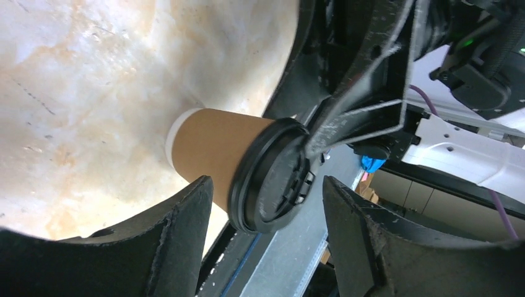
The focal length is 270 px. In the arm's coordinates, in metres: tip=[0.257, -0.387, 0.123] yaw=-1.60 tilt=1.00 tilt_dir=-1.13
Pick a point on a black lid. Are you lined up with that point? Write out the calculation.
Black lid: pixel (272, 180)
Spot straight below the gripper: (151, 134)
Error right in the picture ≈ 0.019 m
Error up in the picture ≈ -0.013 m
Picture right, in the arm's axes = (cos(yaw), sin(yaw)) = (cos(-1.60), sin(-1.60)) = (-0.029, -1.000)
Picture up, in the arm's axes = (-sin(yaw), cos(yaw)) = (1.000, -0.029)
Move = error right × picture right + error up × picture up = 0.019 × (-0.029, -1.000) + (-0.013) × (1.000, -0.029) = (-0.014, -0.019) m
New position = tip + move = (0.257, -0.387) + (-0.014, -0.019) = (0.243, -0.406) m
Length of the move = √((-0.014)² + (-0.019)²) = 0.024 m
Lined up (within 0.02 m)? 0.024 ≥ 0.02, so no
